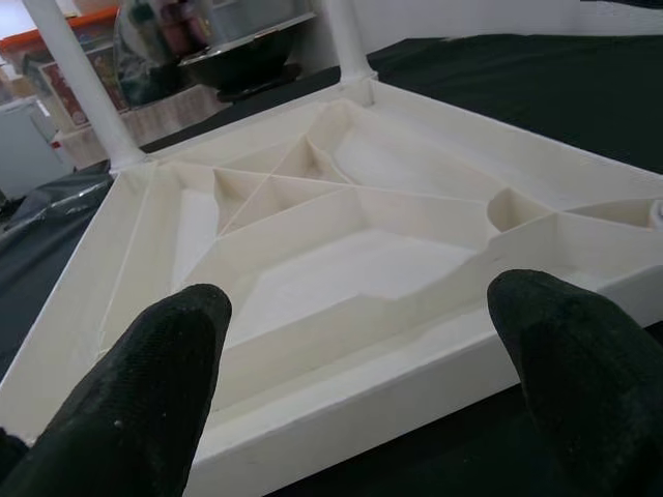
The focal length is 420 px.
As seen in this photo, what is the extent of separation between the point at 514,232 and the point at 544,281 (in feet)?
0.273

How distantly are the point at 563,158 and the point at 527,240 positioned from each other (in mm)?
63

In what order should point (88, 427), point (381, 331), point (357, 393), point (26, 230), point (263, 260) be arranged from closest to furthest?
point (88, 427)
point (357, 393)
point (381, 331)
point (263, 260)
point (26, 230)

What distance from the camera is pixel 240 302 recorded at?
0.753 feet

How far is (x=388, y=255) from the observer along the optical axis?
0.231 metres

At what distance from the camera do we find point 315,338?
16.5 cm

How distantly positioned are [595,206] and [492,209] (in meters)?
0.043

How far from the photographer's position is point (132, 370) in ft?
0.213

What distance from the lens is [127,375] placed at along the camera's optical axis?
0.210 feet

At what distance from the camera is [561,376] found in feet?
0.238

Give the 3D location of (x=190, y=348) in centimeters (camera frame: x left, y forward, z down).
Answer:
(2.6, 7.6, 1.8)

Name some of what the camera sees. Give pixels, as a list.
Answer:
- coloured boxes (61,82)

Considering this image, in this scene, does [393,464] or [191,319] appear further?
[393,464]

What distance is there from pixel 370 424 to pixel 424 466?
0.083 ft

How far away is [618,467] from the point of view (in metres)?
0.060

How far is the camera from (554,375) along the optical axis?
0.074 metres

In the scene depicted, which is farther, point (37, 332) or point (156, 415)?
point (37, 332)

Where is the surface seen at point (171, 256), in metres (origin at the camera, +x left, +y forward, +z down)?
(0.115, 0.298, 0.005)
